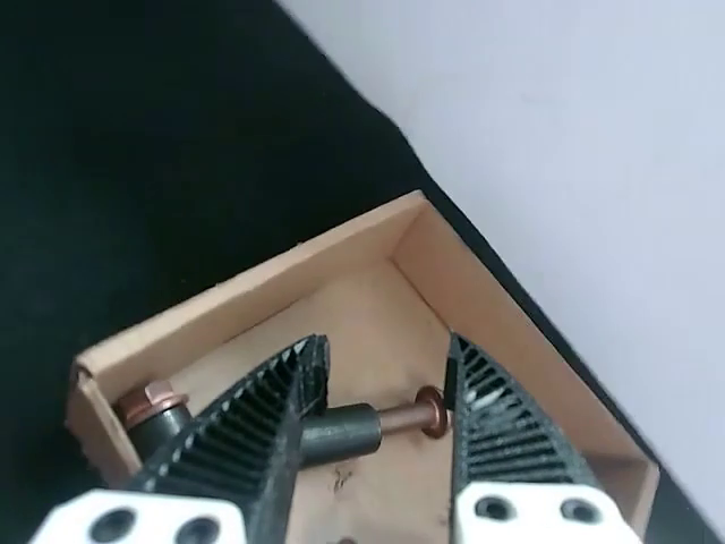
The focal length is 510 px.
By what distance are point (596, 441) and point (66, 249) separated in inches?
8.27

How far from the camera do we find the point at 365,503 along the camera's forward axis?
6.89 inches

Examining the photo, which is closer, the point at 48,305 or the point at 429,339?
the point at 48,305

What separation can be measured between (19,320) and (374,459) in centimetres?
12.2

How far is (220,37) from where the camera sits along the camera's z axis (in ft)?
0.851

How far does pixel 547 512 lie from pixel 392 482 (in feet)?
0.385

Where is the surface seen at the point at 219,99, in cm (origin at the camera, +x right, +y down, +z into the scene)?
(-7.3, -8.0, 23.8)

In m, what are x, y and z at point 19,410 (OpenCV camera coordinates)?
(-0.098, 0.038, 0.140)

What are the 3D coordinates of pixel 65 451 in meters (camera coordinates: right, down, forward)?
(-0.086, 0.049, 0.141)

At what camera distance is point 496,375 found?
0.358 feet

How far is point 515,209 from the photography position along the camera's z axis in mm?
273

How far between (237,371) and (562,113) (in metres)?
0.185

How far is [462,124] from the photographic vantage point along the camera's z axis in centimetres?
27.4

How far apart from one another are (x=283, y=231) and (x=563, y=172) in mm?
139

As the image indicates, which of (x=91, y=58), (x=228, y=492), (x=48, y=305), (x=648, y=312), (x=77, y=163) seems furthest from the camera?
(x=648, y=312)

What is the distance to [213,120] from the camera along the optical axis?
0.752 ft

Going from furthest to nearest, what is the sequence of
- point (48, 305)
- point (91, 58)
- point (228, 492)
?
point (91, 58) > point (48, 305) > point (228, 492)

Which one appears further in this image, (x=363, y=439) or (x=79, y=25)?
(x=79, y=25)

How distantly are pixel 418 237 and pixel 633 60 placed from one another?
0.117m

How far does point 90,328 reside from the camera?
15.9cm

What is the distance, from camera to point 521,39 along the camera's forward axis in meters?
0.240

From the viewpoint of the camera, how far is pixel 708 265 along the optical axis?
227mm

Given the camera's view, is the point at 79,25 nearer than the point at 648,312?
Yes
